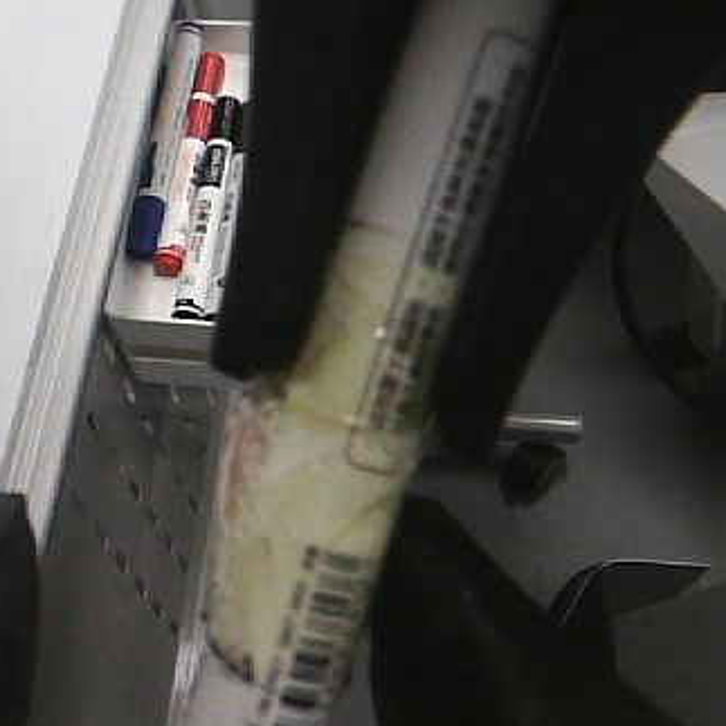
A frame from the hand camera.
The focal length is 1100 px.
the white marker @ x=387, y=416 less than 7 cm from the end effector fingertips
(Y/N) Y
